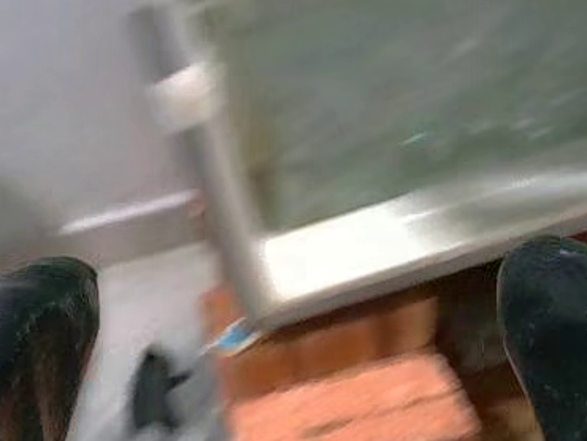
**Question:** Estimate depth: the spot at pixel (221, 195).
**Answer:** 0.460 m

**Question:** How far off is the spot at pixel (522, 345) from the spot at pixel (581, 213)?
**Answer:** 0.520 m

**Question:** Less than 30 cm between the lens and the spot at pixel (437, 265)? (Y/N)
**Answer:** N

